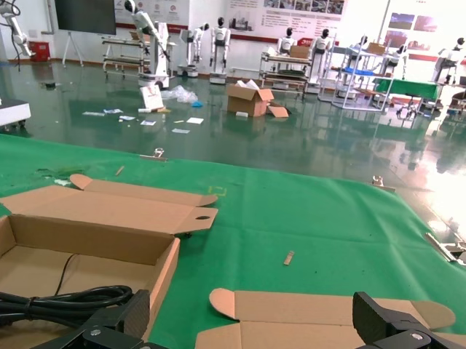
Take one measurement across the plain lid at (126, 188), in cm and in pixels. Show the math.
True span ≈ 28.8 cm
Edges: (71, 180), (212, 202)
Span in pixels = √((212 − 71)² + (202 − 180)²) = 143 px
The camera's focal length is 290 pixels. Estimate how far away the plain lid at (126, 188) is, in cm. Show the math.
Distance from the camera = focal length × true span ÷ span in pixels = 290 × 28.8 ÷ 143 = 58.4 cm
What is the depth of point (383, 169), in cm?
295.0
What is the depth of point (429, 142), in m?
3.899
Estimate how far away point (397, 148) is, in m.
3.574
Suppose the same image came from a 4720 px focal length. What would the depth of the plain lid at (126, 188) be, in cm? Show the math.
Distance from the camera = focal length × true span ÷ span in pixels = 4720 × 28.8 ÷ 143 = 950.6 cm
